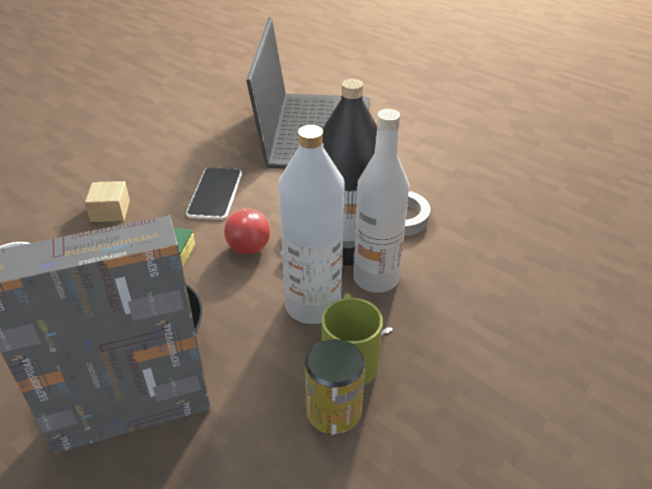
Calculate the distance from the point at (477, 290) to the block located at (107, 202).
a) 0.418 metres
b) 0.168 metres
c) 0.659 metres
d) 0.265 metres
c)
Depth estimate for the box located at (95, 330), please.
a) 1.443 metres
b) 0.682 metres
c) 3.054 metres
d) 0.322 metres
b)
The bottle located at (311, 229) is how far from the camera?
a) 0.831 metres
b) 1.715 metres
a)
